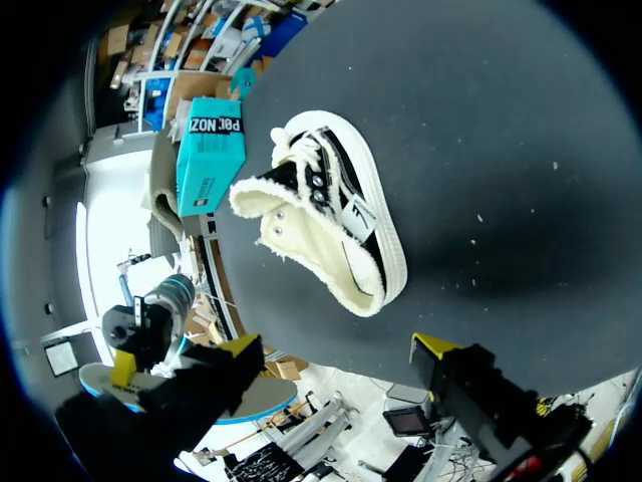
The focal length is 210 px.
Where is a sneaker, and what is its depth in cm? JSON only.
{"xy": [319, 205], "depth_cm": 16.5}
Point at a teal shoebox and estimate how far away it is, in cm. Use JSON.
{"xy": [211, 161], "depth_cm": 38.3}
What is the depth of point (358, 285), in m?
0.239
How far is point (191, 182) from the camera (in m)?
0.420
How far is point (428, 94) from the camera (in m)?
0.153
